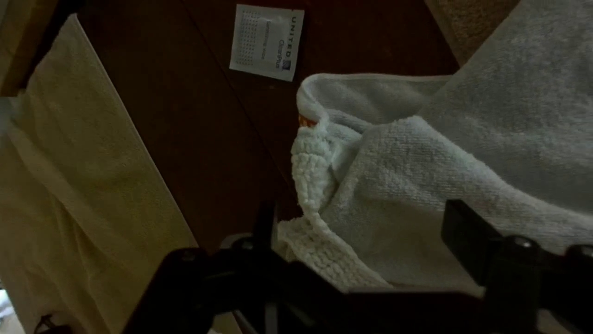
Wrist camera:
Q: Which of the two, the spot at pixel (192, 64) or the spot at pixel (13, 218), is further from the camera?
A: spot at pixel (13, 218)
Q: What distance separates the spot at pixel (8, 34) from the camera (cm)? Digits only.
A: 53.6
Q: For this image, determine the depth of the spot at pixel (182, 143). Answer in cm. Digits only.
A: 41.8
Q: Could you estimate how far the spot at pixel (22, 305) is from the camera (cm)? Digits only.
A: 70.0
